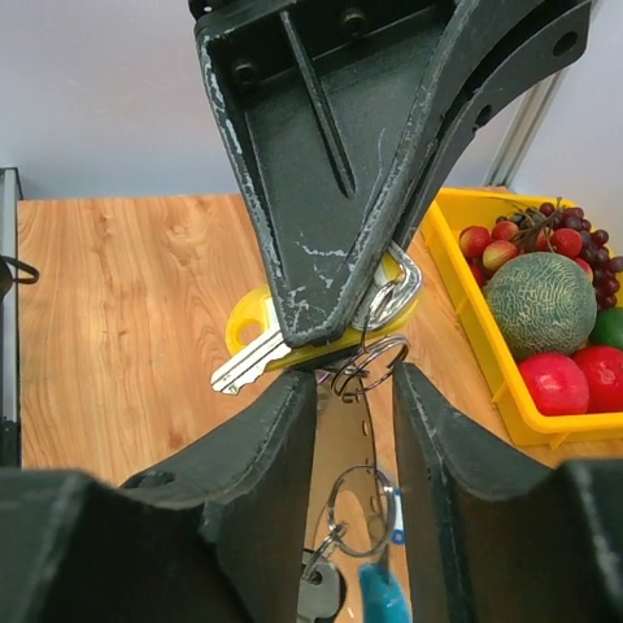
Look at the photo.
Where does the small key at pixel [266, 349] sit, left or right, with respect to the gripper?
left
